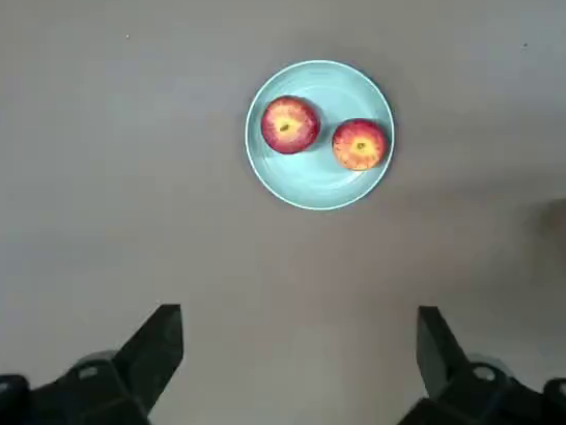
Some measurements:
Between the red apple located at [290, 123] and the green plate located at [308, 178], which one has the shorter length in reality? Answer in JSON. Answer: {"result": "red apple"}
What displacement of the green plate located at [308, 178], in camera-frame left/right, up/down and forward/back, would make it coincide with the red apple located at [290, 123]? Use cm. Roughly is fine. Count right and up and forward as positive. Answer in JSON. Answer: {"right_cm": -2, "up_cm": 7, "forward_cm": -7}
